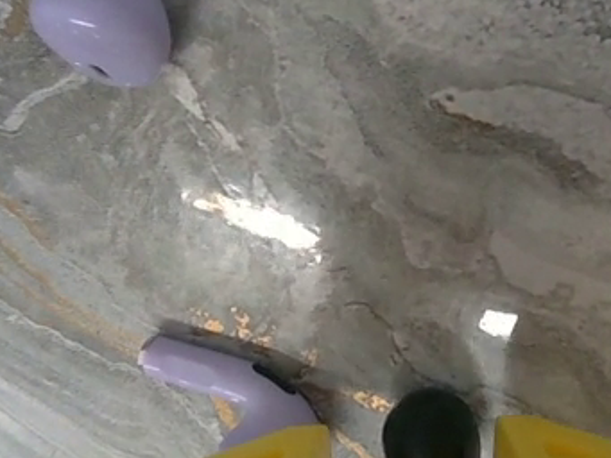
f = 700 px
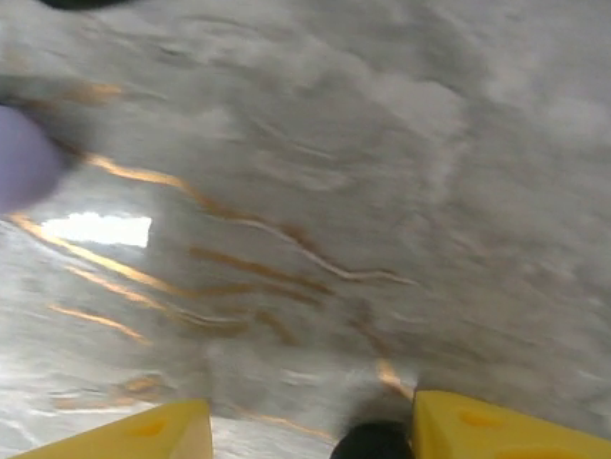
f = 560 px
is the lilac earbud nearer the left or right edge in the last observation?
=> left
